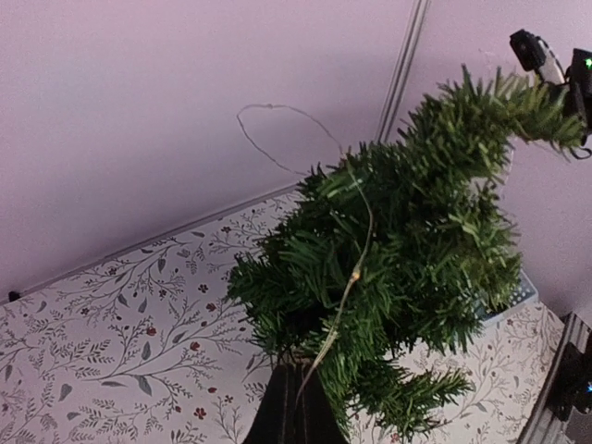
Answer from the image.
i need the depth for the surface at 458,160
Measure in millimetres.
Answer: Somewhere near 132 mm.
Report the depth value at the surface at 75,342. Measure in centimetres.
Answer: Depth: 39.0 cm.
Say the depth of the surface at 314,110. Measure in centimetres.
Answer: The depth is 67.1 cm.
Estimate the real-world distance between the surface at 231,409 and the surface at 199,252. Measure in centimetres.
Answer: Around 29.1 cm, point to point.
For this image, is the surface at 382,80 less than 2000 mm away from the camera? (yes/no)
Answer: yes
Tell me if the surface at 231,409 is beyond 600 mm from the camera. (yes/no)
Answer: no
